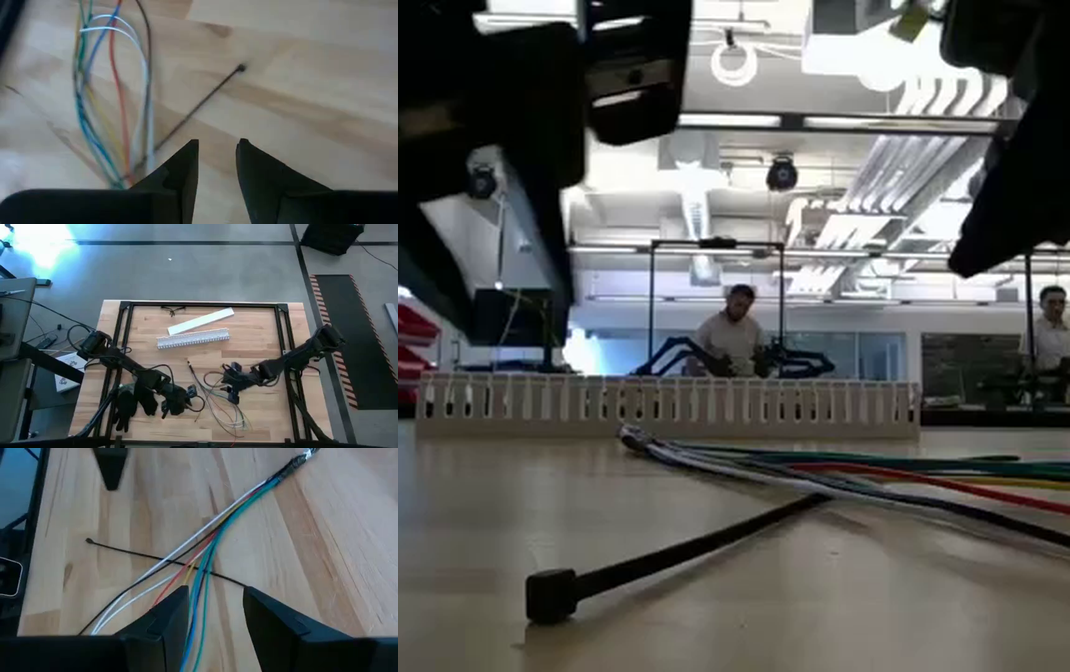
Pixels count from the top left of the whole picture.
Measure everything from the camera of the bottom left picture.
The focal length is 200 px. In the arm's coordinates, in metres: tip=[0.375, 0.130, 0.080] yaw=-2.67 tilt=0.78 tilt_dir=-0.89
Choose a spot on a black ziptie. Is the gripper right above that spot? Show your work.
Black ziptie: at (149, 555)
Going straight down, the gripper lands at: (229, 616)
Gap right in the image: about -0.085 m
Gap up in the image: about 0.068 m
Image right, in the arm's axes = (cos(yaw), sin(yaw)) = (cos(-2.67), sin(-2.67)) = (-0.891, -0.454)
Image up, in the arm's axes = (-sin(yaw), cos(yaw)) = (0.454, -0.891)
Move = gap right * image right + gap up * image up = -0.085 * (-0.891, -0.454) + 0.068 * (0.454, -0.891) = (0.107, -0.022) m
New position = tip + move = (0.375, 0.130) + (0.107, -0.022) = (0.482, 0.108) m
Distance to move = sqrt(0.107^2 + (-0.022)^2) = 0.109 m
Lined up (within 0.02 m)? 0.109 >= 0.02, so no
